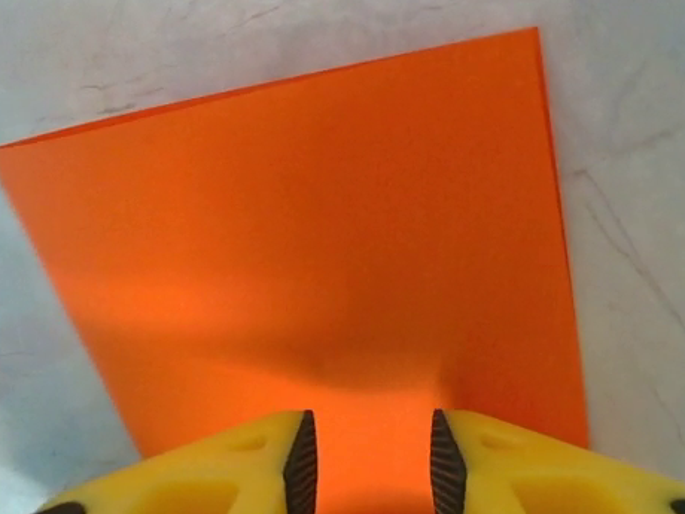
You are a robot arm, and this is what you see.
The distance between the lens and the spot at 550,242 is 7.8 cm.
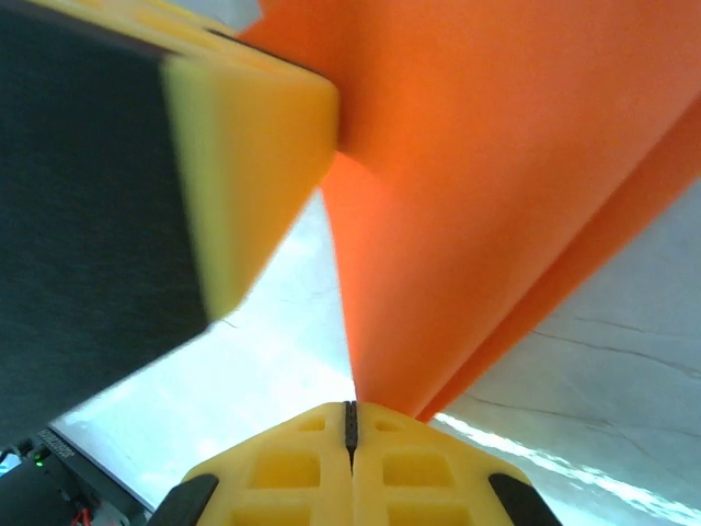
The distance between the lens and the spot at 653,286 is 6.1 cm.
